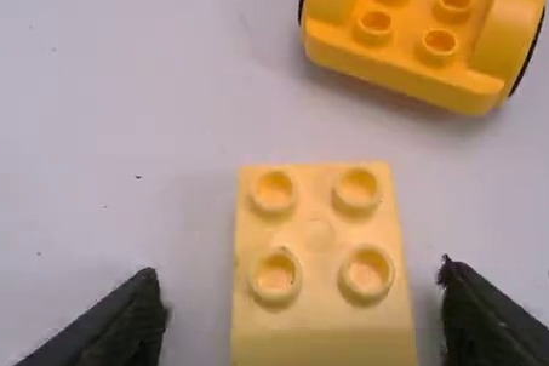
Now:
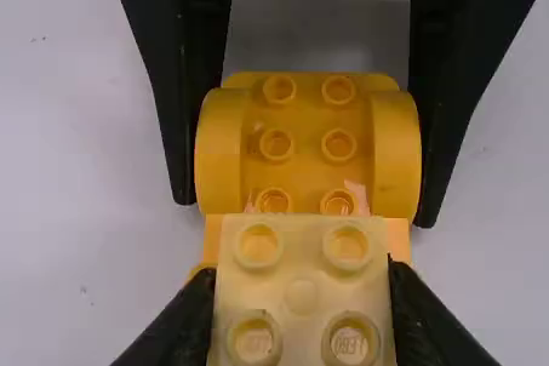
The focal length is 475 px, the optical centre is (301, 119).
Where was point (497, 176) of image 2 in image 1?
out of view
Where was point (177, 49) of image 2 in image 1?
out of view
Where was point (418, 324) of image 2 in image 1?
on the gripper
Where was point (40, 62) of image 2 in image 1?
out of view
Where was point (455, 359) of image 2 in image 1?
on the gripper
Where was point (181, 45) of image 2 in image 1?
out of view
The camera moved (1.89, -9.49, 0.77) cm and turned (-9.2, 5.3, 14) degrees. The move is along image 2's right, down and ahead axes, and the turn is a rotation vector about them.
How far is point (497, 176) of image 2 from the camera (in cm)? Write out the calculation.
Match in image 1: out of view, so can't triangulate
Depth ≈ 14.3 cm
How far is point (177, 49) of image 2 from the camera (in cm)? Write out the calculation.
Match in image 1: out of view, so can't triangulate
Depth ≈ 10.8 cm
